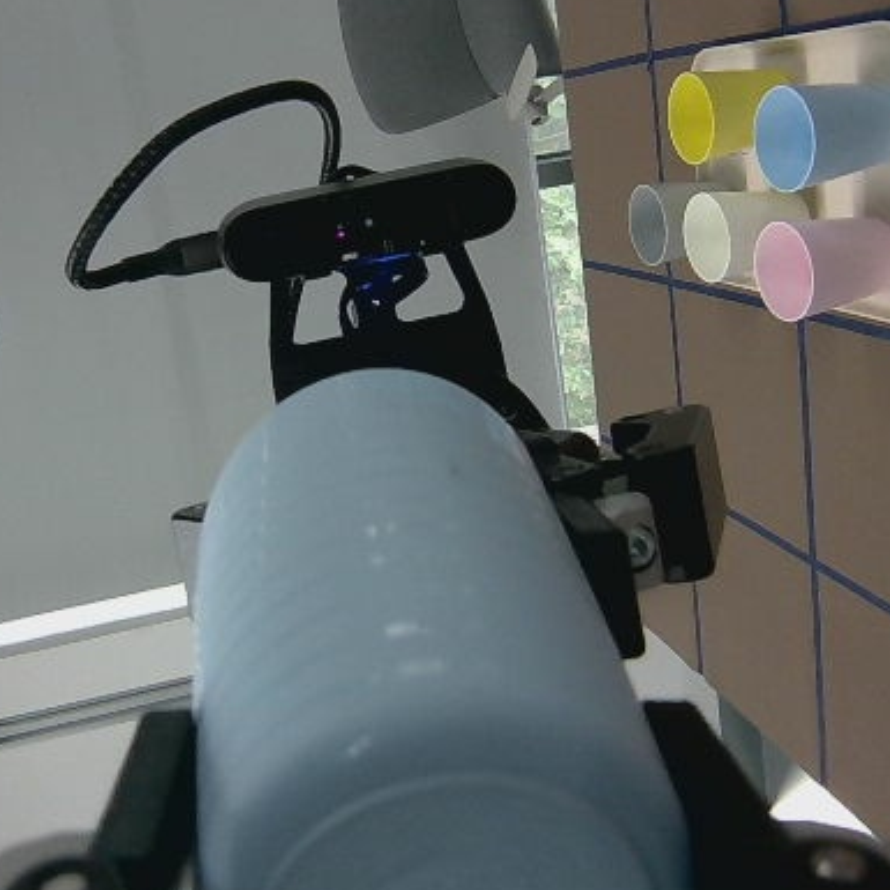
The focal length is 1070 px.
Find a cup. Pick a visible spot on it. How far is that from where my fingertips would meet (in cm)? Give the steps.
Where the fingertips would meet: at (419, 760), depth: about 16.0 cm
Cup: at (814, 264), depth: about 77.0 cm
Ahead = object depth - fingertip depth = 77.0 - 16.0 = 61.0 cm
Right of the fingertips: about 33.0 cm
Down from the fingertips: about -13.6 cm
Total distance = sqrt(ahead^2 + right^2 + down^2) = sqrt(61.0^2 + 33.0^2 + (-13.6)^2) = 70.7 cm
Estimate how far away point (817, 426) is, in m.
0.946
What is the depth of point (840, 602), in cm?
97.0
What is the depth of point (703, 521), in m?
0.271
